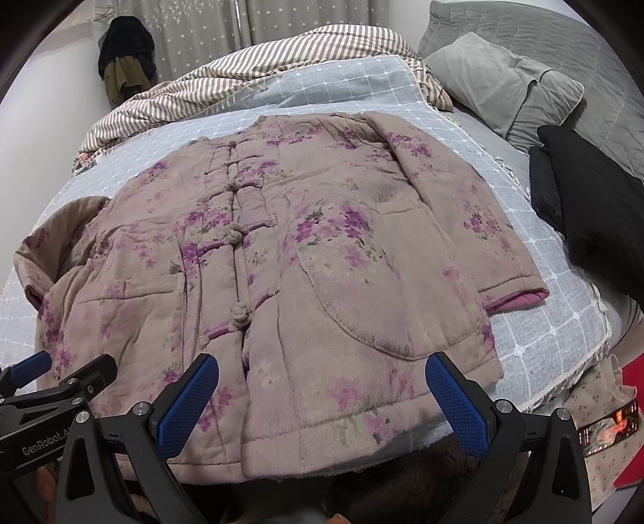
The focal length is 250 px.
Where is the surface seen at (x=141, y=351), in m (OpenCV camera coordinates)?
(-0.188, 0.071, 0.198)

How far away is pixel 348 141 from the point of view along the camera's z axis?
0.419 metres

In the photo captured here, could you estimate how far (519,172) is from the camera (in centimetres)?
41.7

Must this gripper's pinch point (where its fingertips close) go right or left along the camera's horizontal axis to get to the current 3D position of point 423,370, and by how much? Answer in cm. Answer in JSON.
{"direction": "right", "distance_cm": 7.2}

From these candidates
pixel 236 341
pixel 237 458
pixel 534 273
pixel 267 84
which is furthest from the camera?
pixel 267 84

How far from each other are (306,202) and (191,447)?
0.843 ft

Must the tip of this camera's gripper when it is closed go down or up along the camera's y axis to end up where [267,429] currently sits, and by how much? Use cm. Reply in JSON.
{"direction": "down", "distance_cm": 4.0}

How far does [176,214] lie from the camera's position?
29.4 centimetres

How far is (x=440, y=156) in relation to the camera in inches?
12.96

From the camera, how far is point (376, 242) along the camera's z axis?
208 mm

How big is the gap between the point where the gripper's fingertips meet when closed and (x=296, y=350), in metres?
0.019

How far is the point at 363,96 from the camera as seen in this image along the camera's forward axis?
654mm

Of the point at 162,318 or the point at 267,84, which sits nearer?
the point at 162,318

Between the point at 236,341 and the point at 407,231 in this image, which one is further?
the point at 407,231

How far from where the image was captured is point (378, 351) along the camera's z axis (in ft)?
0.440

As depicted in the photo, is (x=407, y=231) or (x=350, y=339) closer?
(x=350, y=339)

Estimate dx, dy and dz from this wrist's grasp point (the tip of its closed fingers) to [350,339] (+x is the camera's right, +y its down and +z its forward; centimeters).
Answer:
(1.4, -0.6, 0.3)

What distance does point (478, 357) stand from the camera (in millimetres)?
173

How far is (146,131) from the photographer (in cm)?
71.8

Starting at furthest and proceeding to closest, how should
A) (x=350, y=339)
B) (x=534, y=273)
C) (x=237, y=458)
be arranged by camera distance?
1. (x=534, y=273)
2. (x=237, y=458)
3. (x=350, y=339)

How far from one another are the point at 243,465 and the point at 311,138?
0.507 meters

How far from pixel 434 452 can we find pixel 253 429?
0.161 meters

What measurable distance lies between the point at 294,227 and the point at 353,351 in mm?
127

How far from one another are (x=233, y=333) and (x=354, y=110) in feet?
2.303

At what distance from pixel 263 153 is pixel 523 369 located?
0.511 meters

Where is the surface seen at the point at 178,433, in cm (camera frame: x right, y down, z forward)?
(-5.2, 5.4, 6.5)

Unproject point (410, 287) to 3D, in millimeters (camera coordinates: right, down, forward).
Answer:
(76, 5, 207)
